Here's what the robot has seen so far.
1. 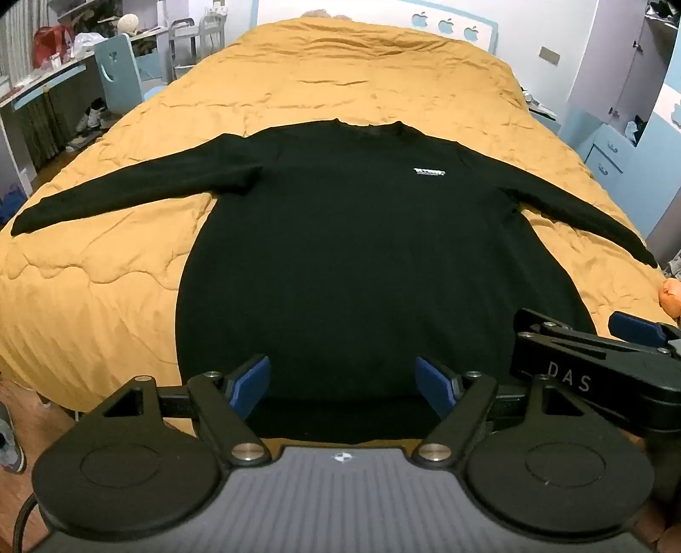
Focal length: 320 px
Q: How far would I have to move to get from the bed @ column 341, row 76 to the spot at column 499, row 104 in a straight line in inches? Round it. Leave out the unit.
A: 29
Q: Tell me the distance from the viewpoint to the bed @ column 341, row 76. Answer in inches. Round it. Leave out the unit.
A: 46
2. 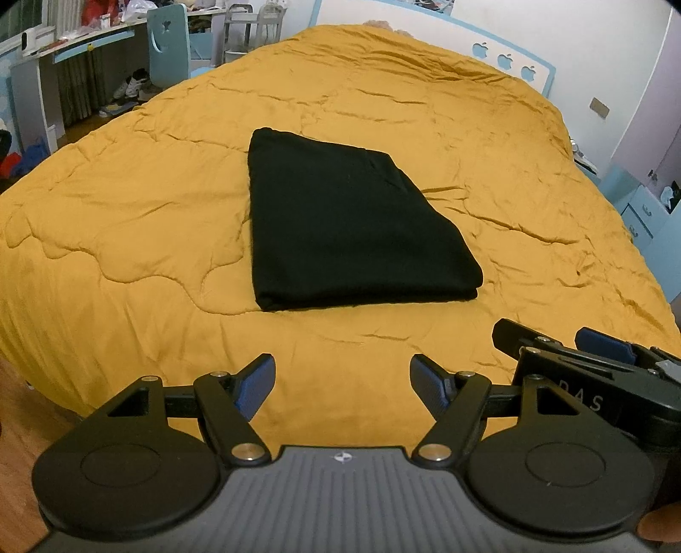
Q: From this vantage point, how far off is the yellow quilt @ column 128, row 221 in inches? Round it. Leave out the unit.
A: 12
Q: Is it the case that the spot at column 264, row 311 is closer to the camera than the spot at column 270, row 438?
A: no
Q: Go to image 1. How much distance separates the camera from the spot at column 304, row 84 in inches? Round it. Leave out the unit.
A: 42
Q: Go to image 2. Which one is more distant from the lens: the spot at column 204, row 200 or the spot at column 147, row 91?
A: spot at column 147, row 91
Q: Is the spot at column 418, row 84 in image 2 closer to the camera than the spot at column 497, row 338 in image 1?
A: no
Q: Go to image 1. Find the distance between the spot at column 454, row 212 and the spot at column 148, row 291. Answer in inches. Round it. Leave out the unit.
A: 20
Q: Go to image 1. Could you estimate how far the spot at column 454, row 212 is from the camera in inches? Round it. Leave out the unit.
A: 22
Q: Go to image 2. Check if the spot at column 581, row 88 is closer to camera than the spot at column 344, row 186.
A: no
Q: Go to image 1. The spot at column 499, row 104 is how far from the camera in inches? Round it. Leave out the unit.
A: 48
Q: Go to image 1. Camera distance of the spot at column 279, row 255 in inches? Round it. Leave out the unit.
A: 17
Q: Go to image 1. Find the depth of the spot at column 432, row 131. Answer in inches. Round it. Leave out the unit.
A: 34
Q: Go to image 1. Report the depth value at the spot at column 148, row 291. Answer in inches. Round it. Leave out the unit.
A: 14
